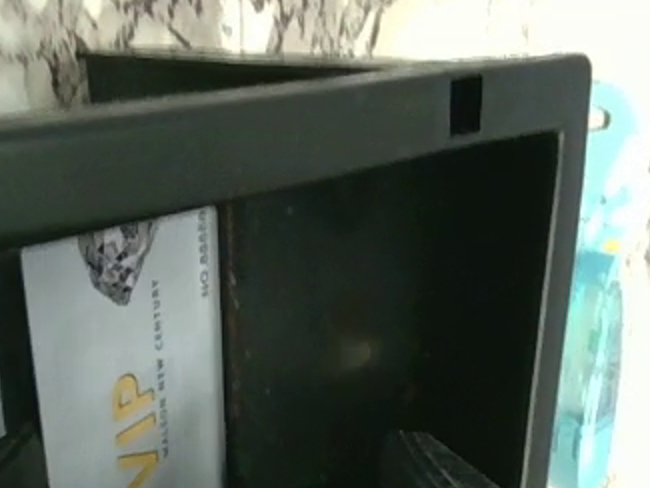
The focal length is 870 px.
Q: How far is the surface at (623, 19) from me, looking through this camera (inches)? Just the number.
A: 12.5
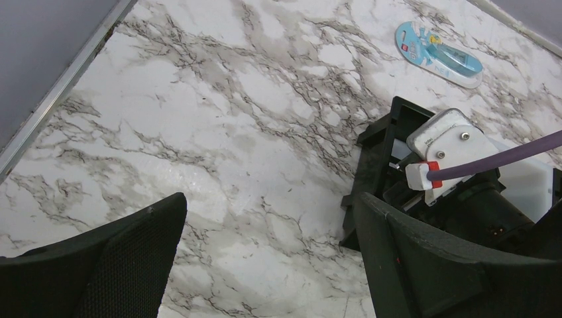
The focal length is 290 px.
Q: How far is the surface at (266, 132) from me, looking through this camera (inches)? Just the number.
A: 14.4
